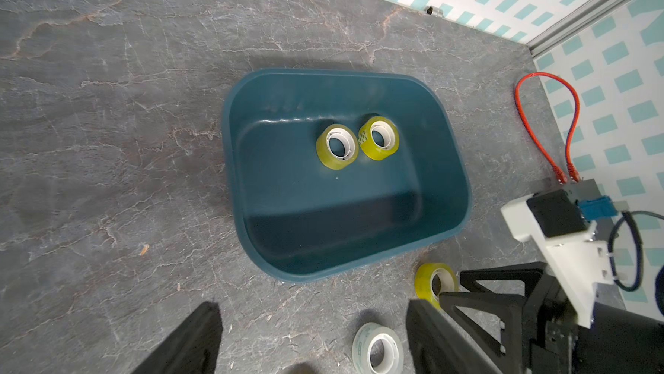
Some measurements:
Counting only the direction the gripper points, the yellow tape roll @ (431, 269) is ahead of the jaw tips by 148 millimeters.
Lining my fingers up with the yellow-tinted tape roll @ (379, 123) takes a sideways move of 88 millimeters right.
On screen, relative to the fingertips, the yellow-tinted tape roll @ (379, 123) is higher.
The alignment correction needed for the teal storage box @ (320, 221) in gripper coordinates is 12 millimeters right and 71 millimeters down.
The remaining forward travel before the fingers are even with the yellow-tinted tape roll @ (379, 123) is 243 millimeters.
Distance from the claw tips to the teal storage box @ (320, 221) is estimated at 168 millimeters.
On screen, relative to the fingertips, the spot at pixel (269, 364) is lower.
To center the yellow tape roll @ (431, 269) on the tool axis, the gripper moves 141 millimeters right and 132 millimeters down.
